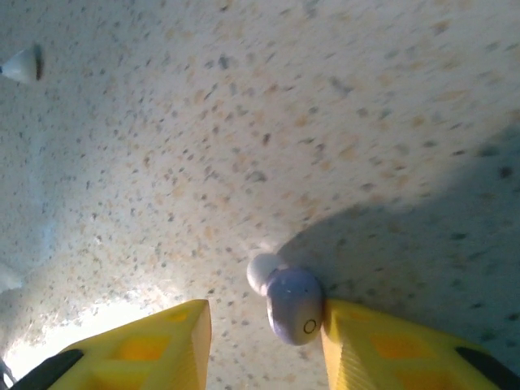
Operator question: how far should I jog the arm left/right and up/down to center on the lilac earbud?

Right by 0.3 in and up by 0.4 in

